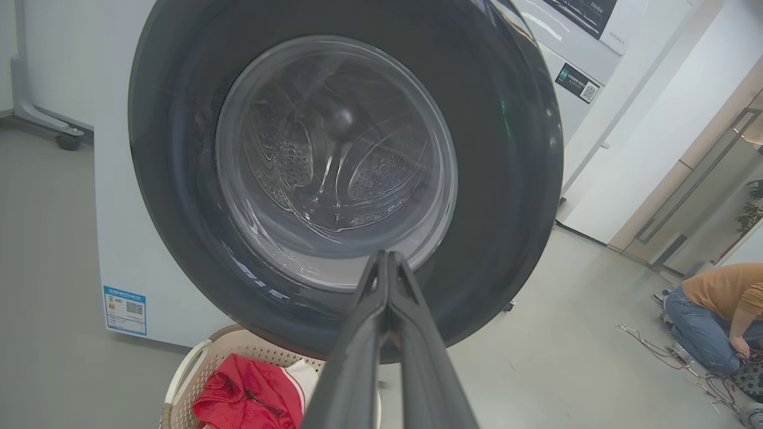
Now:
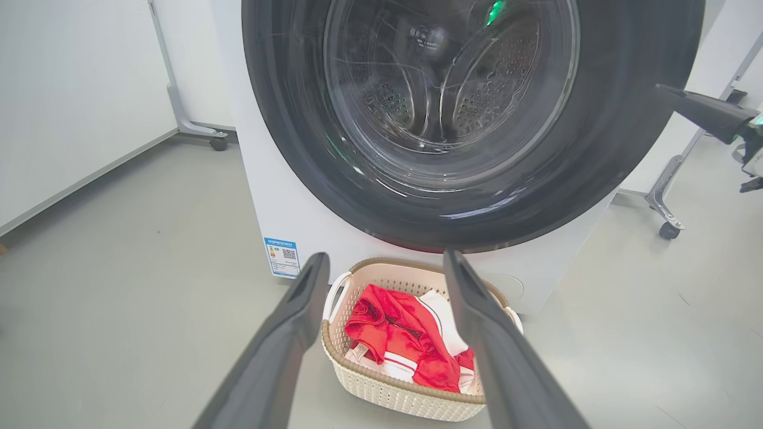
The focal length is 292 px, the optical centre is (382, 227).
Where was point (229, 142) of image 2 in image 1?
[83, 141]
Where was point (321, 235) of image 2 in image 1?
[182, 292]
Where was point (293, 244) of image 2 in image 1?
[142, 298]
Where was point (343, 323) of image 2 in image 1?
[191, 400]
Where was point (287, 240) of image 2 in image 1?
[135, 293]
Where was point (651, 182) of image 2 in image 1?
hidden
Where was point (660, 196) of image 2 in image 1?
hidden
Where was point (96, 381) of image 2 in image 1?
out of view
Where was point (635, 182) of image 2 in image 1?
hidden
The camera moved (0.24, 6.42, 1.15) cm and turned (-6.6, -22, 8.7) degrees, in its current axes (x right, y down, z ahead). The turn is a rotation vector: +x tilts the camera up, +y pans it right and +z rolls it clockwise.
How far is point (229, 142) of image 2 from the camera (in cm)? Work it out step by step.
Same point in image 1: (83, 141)
Lens distortion: too large to triangulate
Depth: about 101.8 cm
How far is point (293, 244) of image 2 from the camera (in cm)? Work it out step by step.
Same point in image 1: (142, 298)
Lens distortion: too large to triangulate
Depth: about 56.9 cm
